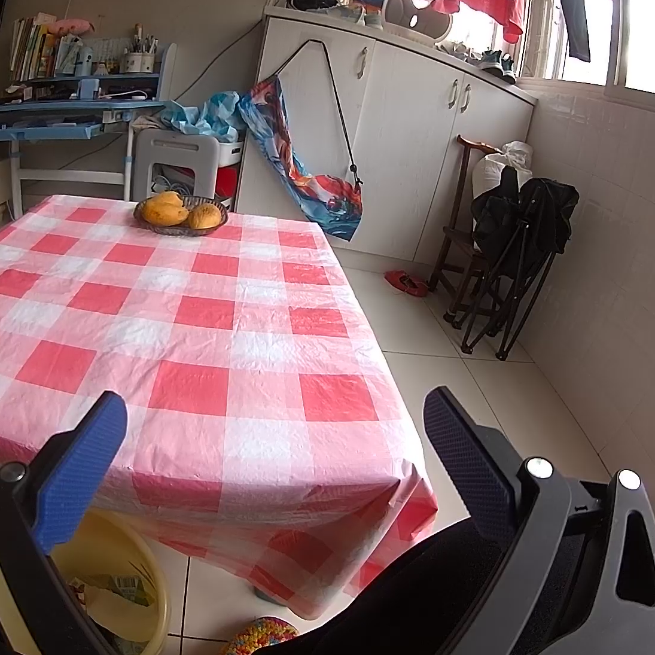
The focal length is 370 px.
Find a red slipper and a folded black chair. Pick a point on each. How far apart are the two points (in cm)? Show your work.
Red slipper: at (406, 282), depth ~ 149.8 cm
Folded black chair: at (514, 261), depth ~ 99.3 cm
Gap in the image plane ~ 21.4 cm
Depth gap = 149.8 - 99.3 = 50.5 cm
Straight-line distance = sqrt(gap in the image plane**2 + depth gap**2) = sqrt(21.4**2 + 50.5**2) = 54.8 cm
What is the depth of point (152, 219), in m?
0.503
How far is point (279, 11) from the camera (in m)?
1.029
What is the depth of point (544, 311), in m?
1.154
